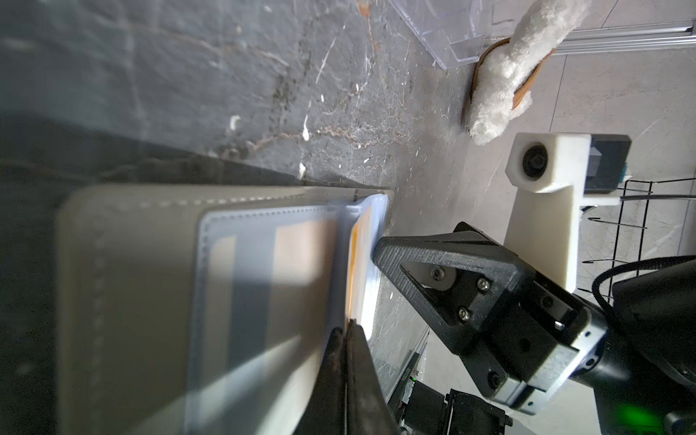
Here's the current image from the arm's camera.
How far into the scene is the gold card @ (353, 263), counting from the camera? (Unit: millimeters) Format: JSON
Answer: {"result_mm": 122}
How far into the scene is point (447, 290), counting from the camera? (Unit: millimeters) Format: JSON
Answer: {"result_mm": 152}
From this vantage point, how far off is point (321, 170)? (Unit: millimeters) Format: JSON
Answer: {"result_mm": 100}
